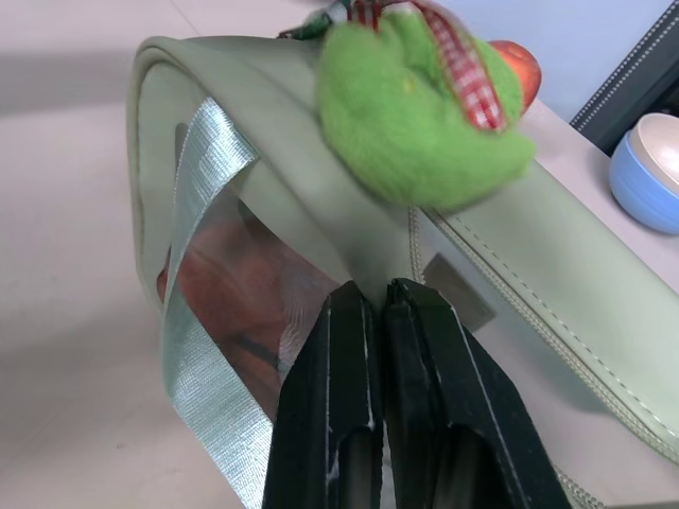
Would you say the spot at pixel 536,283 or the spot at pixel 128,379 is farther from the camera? I'd go with the spot at pixel 128,379.
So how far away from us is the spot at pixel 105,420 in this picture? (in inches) Estimated at 7 in.
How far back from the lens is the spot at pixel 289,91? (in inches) It's roughly 4 in from the lens.
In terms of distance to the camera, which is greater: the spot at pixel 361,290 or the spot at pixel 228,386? I'd go with the spot at pixel 228,386.
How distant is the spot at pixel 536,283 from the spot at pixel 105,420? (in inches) I'd say 7 in.
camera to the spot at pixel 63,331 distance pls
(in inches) Estimated at 8 in.
